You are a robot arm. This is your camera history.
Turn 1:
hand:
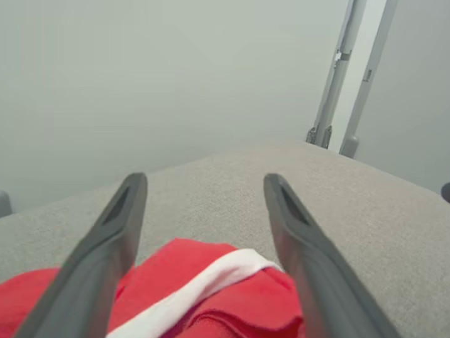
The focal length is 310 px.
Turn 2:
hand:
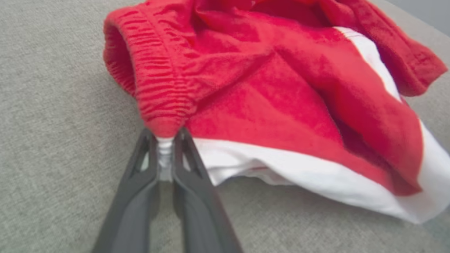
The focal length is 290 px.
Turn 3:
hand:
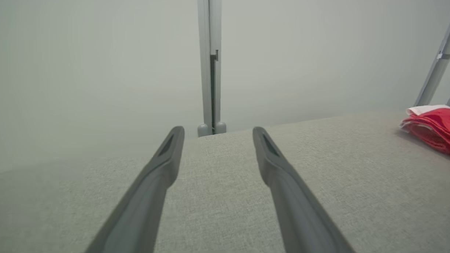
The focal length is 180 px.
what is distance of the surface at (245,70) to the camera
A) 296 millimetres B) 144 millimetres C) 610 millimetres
C)
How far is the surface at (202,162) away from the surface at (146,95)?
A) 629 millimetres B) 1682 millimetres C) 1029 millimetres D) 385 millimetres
D)
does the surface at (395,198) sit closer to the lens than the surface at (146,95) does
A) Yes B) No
A)
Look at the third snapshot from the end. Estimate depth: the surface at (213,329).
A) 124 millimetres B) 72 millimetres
A)
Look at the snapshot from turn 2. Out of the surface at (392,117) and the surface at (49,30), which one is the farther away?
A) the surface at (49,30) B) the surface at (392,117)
A)
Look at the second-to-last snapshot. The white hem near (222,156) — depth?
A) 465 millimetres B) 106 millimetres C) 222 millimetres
B)
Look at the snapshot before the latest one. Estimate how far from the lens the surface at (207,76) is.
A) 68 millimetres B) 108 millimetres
B)
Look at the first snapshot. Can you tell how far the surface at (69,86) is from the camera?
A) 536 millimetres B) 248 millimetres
A)
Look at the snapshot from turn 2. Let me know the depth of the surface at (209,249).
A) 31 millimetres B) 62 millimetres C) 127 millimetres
B)
